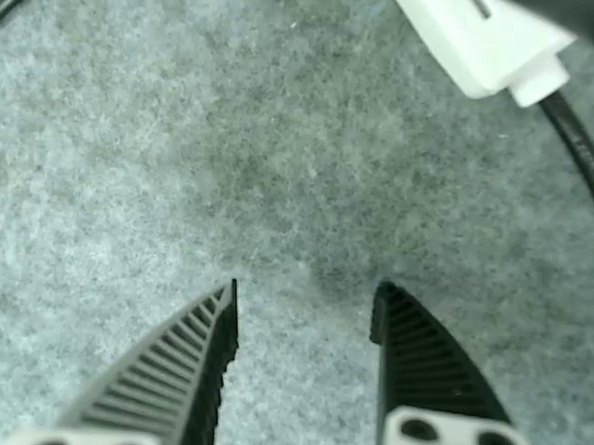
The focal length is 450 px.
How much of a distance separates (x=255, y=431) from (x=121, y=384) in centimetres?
5.3

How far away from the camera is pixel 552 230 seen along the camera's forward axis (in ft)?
0.355

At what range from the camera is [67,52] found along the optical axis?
104mm

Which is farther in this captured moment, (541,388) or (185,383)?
(541,388)

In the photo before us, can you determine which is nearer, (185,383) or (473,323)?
(185,383)

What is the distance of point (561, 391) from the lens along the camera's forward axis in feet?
0.381

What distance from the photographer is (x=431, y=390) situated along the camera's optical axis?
0.080m

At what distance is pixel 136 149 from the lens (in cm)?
10.9

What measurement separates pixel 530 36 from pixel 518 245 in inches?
1.84

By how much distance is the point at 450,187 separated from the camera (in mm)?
107

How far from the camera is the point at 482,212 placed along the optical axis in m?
0.108

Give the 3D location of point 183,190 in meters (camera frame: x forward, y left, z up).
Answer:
(0.111, 0.028, 0.008)

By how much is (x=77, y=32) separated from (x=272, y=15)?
4.5cm

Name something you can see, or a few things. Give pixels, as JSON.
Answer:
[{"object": "black cord", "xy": [583, 159]}]

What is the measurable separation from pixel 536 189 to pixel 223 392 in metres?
0.093

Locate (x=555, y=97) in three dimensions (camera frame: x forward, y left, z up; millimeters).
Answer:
(100, -56, 27)

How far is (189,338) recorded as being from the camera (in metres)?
0.093
